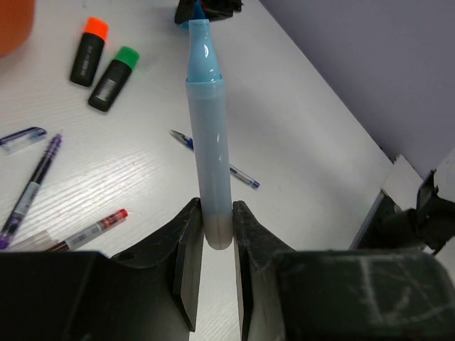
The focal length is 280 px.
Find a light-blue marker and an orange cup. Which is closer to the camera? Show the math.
Light-blue marker: pixel (204, 81), depth ~ 10.0 cm
Orange cup: pixel (16, 12), depth ~ 24.4 cm
Comparison: 10.0 < 24.4
Closer to the camera: light-blue marker
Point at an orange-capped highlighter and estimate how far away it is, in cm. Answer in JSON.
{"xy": [94, 38], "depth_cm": 33.5}
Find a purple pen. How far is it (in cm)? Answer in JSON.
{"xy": [18, 214], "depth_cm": 22.3}
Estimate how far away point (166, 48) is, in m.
0.422
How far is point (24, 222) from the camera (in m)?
0.228
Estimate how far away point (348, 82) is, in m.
0.694
